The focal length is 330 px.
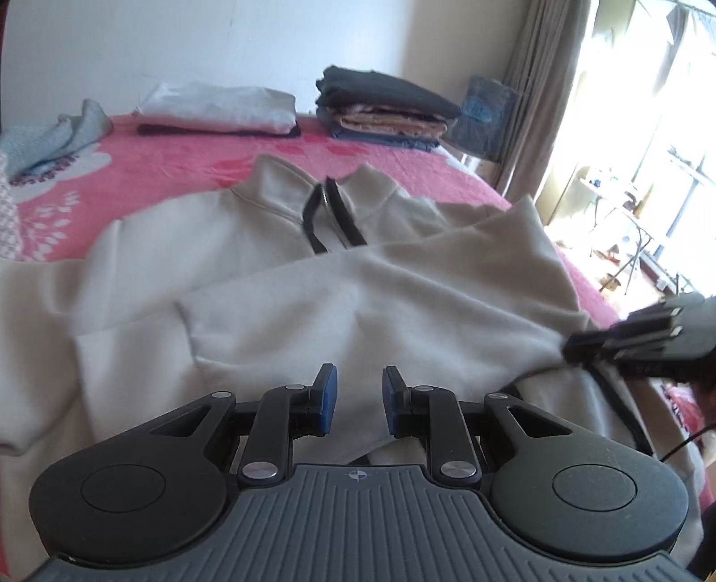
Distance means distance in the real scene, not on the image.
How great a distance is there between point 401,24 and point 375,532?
1.675m

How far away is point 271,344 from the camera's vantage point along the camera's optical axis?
181mm

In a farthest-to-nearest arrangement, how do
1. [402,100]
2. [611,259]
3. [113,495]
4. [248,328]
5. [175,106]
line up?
[611,259] → [402,100] → [175,106] → [248,328] → [113,495]

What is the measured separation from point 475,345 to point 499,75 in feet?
5.924

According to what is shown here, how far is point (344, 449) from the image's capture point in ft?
0.503

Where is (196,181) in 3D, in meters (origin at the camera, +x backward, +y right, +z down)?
(-0.341, -0.190, -0.131)

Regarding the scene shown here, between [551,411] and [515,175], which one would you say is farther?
[515,175]

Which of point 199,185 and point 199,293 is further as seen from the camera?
point 199,185

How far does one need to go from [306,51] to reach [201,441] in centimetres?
153.1

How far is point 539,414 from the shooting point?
0.257 feet

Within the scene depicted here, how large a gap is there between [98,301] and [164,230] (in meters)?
0.086

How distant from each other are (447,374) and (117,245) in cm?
22.7

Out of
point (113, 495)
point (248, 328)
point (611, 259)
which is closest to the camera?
point (113, 495)

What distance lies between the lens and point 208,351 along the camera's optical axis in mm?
161

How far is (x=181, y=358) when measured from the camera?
0.494 feet

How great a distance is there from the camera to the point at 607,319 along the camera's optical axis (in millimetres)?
324

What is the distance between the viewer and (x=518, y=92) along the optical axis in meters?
1.261

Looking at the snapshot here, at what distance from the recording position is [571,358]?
0.788ft

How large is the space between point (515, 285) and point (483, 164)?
1.426 m

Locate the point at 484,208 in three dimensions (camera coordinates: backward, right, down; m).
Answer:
(-0.375, 0.150, -0.104)

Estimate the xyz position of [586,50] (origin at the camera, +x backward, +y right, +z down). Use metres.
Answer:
(-0.987, 1.080, -1.163)

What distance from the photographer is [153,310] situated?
0.169 meters
